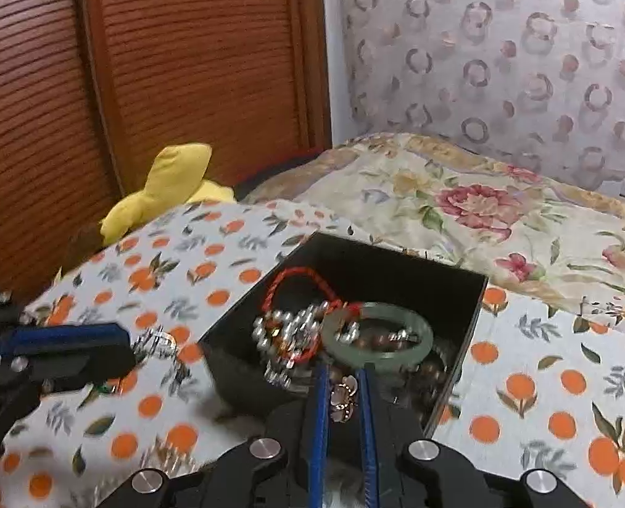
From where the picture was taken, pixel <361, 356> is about 21.0 centimeters away.
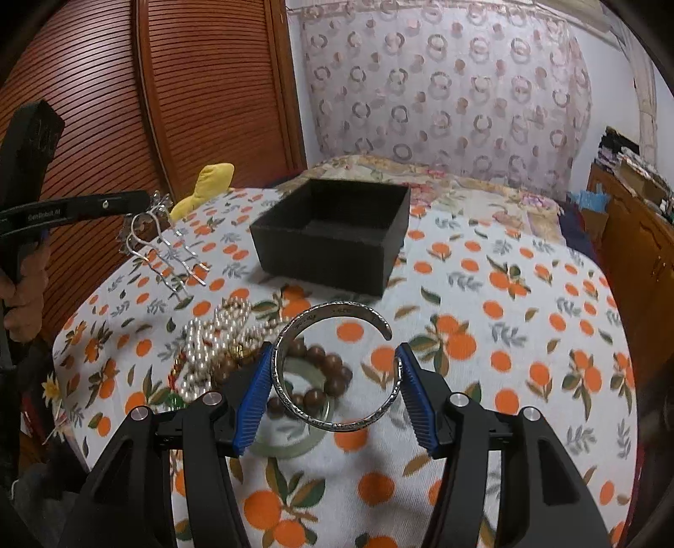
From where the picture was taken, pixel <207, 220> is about 39.1 centimeters away.
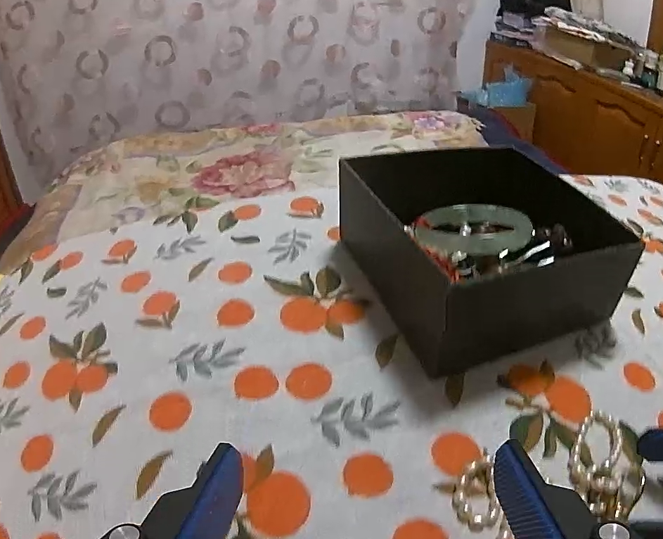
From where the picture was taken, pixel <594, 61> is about 138.6 centimeters away.
